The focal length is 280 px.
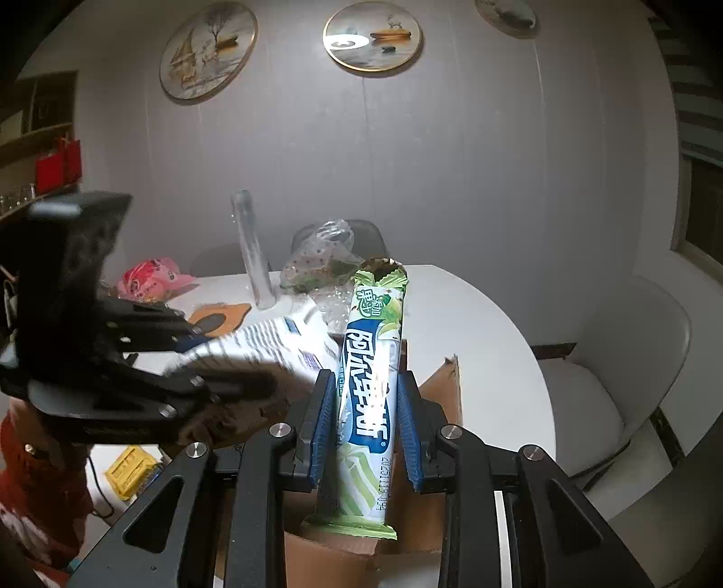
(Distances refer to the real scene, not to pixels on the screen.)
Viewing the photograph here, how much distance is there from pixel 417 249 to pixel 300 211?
1.833ft

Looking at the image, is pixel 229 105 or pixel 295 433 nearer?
pixel 295 433

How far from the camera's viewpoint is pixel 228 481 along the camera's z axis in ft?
0.206

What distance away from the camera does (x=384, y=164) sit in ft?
3.453

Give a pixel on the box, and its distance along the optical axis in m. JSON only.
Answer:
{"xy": [445, 385], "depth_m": 0.197}

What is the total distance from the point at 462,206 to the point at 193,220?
134.2 cm

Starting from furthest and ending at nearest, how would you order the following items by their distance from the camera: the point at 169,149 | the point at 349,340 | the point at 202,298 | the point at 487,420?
the point at 169,149 > the point at 202,298 > the point at 487,420 > the point at 349,340

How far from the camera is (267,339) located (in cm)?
15.7

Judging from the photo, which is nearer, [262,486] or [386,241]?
[262,486]

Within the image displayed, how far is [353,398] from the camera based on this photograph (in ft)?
0.366

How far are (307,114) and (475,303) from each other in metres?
1.008

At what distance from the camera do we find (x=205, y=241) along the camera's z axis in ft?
4.231

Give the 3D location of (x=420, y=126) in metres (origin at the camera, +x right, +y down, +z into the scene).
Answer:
(0.246, -0.744, 0.949)

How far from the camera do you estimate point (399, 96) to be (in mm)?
889

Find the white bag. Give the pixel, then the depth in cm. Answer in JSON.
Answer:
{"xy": [280, 339], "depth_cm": 16.0}

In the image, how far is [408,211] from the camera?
114.4cm

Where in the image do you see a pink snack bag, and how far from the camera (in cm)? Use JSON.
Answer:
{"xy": [149, 278], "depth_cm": 71.9}

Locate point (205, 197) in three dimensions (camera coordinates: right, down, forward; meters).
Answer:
(-0.781, -0.555, 1.170)

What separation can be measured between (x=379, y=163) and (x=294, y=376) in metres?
1.113

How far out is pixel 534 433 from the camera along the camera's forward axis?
0.981 feet
